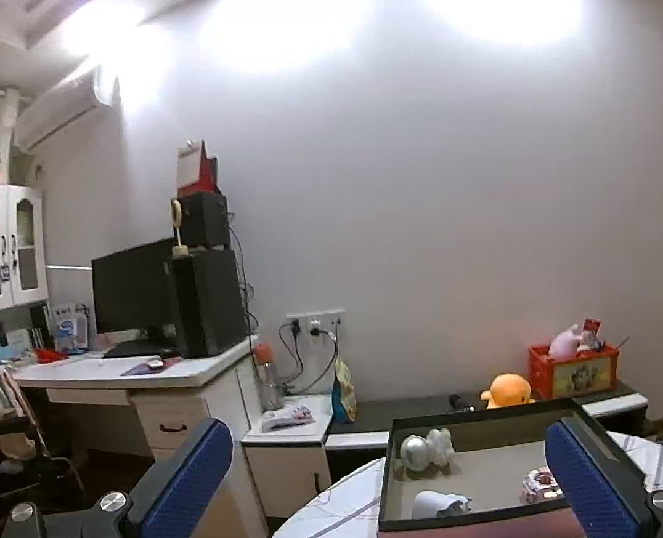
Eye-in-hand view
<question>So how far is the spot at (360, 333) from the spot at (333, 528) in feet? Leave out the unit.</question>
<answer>3.7</answer>
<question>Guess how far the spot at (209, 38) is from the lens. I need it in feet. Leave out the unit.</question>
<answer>5.2</answer>
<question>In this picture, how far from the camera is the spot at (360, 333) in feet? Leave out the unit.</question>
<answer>4.9</answer>
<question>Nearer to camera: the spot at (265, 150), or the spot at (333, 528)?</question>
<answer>spot at (333, 528)</answer>
